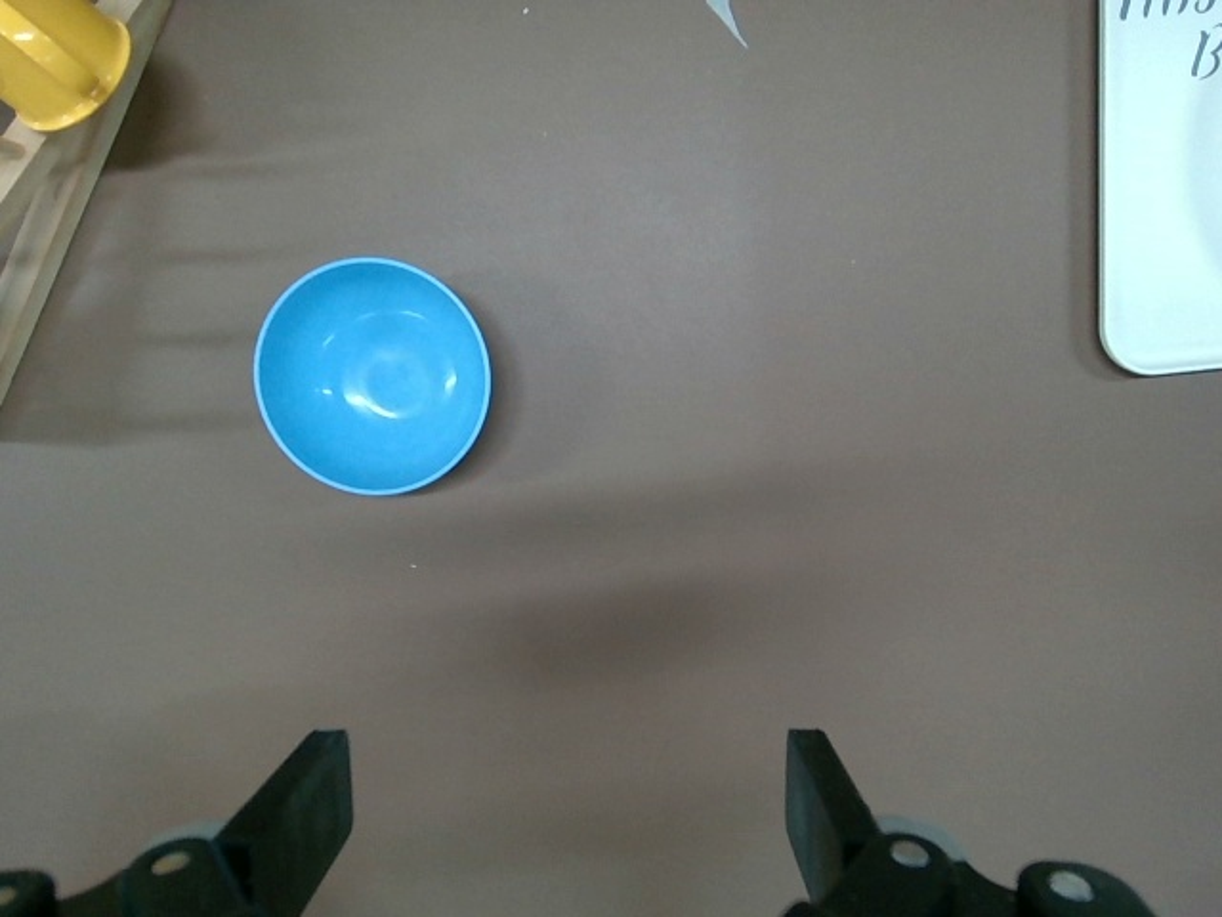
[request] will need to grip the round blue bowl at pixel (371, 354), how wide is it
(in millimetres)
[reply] 133 mm
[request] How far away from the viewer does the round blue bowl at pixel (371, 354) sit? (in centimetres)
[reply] 45.5 cm
